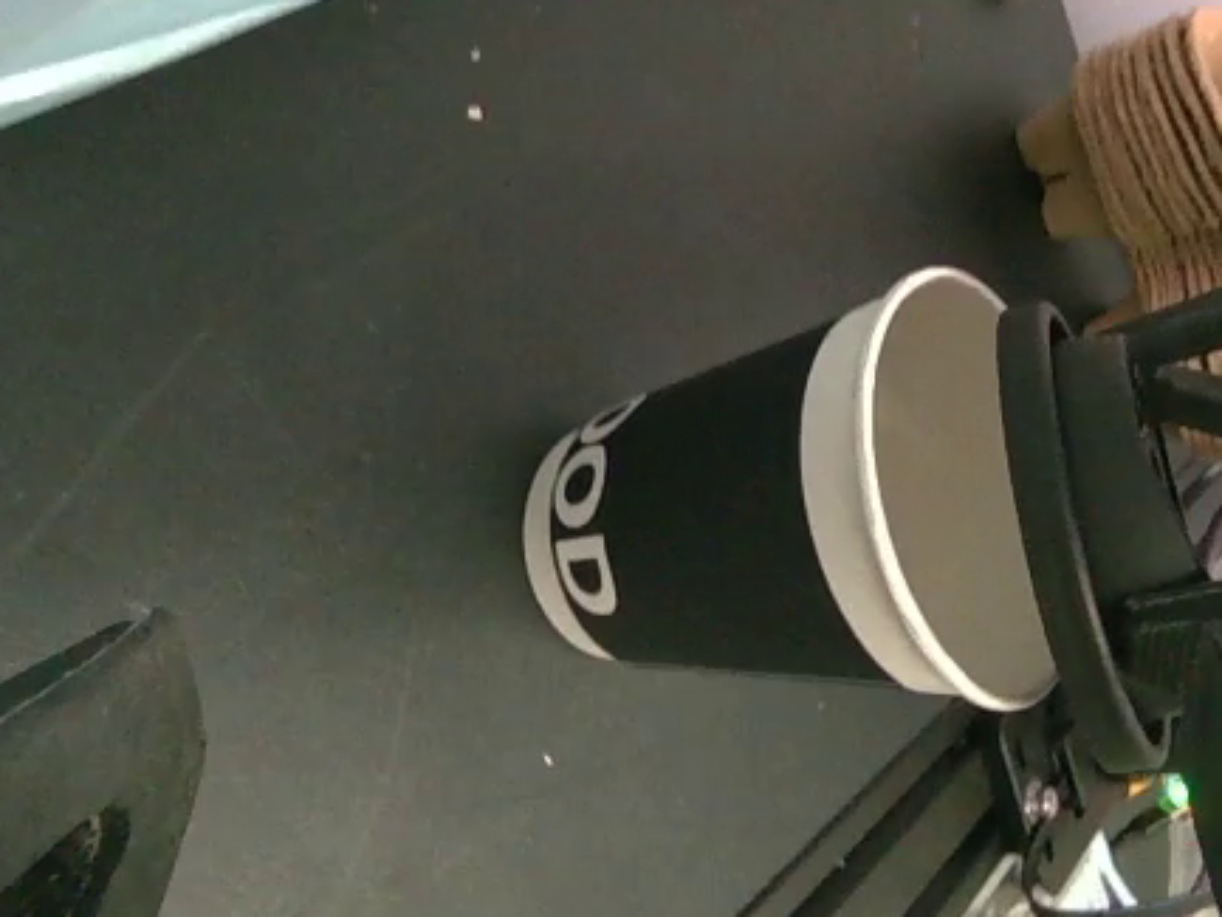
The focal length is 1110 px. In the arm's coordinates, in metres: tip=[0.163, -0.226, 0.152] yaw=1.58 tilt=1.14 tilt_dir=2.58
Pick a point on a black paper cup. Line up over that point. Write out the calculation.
Black paper cup: at (791, 512)
Where the gripper would land: (39, 735)
Error right in the image ~ 0.089 m
Error up in the image ~ 0.040 m
Image right, in the arm's axes = (cos(yaw), sin(yaw)) = (cos(1.58), sin(1.58)) = (-0.009, 1.000)
Image up, in the arm's axes = (-sin(yaw), cos(yaw)) = (-1.000, -0.009)
Move = error right * image right + error up * image up = 0.089 * (-0.009, 1.000) + 0.040 * (-1.000, -0.009) = (-0.041, 0.089) m
Target = tip + move = (0.163, -0.226) + (-0.041, 0.089) = (0.122, -0.137) m
Length of the move = sqrt((-0.041)**2 + 0.089**2) = 0.098 m
Lined up before moving (within 0.02 m)? 0.098 >= 0.02, so no
